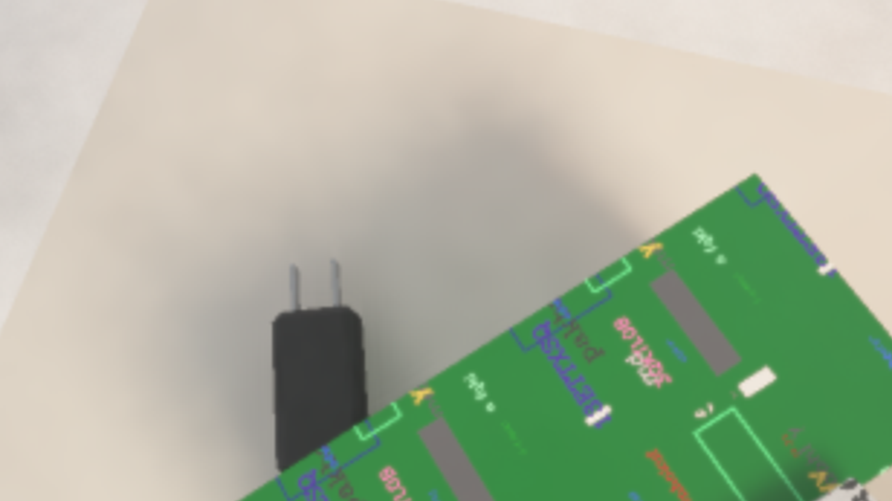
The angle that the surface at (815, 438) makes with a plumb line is 90°.
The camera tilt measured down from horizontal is 73°.
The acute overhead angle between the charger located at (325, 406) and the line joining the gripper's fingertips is 84°.
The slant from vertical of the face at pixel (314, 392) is 90°.
